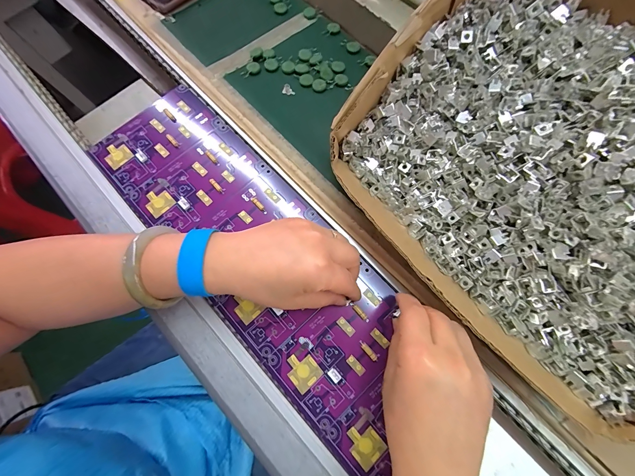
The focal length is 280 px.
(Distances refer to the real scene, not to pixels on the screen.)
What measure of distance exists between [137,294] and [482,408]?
0.866 ft

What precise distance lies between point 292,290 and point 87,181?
27.9 centimetres

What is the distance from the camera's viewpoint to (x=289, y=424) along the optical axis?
24.7 cm

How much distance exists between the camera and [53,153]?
1.073ft

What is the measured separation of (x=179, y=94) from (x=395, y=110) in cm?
27.3

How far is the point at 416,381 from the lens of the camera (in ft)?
0.60

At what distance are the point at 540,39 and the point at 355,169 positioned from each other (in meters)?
0.19

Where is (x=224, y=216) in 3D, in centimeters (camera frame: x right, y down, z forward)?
(-10.4, -2.4, 30.9)

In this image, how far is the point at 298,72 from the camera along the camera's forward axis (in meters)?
0.34

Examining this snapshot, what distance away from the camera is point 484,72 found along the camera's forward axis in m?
0.26

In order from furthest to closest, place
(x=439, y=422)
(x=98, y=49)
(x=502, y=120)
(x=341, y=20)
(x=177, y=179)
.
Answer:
1. (x=98, y=49)
2. (x=341, y=20)
3. (x=177, y=179)
4. (x=502, y=120)
5. (x=439, y=422)

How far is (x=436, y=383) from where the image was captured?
177mm

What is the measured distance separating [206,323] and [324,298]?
0.12 m

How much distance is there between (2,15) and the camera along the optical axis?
708mm

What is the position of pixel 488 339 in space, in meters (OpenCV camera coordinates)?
(0.135, 0.080, 0.219)

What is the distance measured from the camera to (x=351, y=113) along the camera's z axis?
243mm

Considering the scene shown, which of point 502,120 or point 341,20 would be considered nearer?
point 502,120

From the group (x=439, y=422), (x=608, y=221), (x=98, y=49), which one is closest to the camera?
(x=439, y=422)

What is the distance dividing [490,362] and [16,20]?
127.1 cm

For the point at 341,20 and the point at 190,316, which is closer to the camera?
the point at 190,316

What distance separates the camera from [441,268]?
0.820ft

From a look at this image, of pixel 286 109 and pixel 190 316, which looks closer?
pixel 190 316

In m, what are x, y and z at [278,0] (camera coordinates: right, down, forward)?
(-0.054, -0.332, 0.386)
